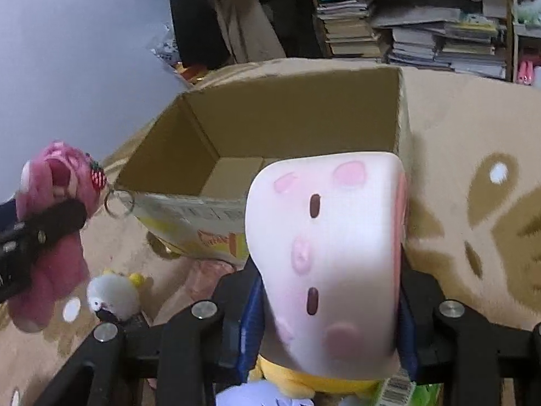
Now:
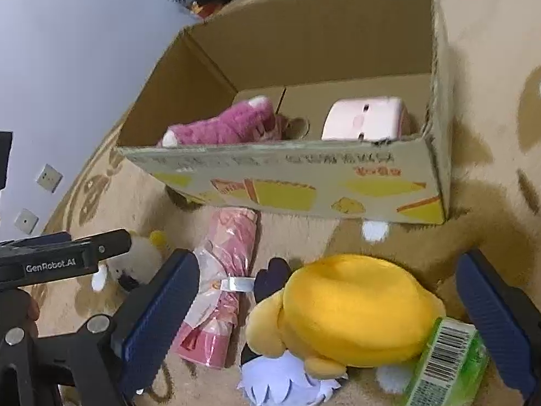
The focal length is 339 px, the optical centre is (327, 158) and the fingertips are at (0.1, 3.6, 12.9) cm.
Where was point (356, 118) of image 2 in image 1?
[330, 176]
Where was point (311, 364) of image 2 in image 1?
[283, 389]
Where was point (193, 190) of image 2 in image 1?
[176, 239]
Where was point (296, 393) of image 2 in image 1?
out of view
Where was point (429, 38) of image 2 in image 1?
[394, 127]
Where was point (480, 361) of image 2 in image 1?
[430, 390]
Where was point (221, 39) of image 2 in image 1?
[213, 109]
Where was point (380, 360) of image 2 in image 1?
[344, 387]
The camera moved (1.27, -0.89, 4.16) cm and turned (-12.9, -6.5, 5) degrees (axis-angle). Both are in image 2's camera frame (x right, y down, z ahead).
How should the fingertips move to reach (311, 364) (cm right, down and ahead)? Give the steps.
Same point in image 1: (283, 389)
Lens distortion: too large to triangulate
Depth ≈ 14.2 cm
Right of the camera ≈ -0.8 cm
Down from the camera ≈ 9.9 cm
From the fingertips = (right, down, depth) - fingertips = (-0.8, 9.9, 14.2) - (0.1, 3.6, 12.9) = (-0.9, 6.3, 1.3) cm
Would closing now pinch that exact spot? no
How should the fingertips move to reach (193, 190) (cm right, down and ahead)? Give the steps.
Same point in image 1: (176, 239)
Lens distortion: too large to triangulate
Depth ≈ 27.7 cm
Right of the camera ≈ -11.6 cm
Down from the camera ≈ 2.7 cm
From the fingertips = (right, down, depth) - fingertips = (-11.6, 2.7, 27.7) - (0.1, 3.6, 12.9) = (-11.7, -0.9, 14.8) cm
Would closing now pinch that exact spot? no
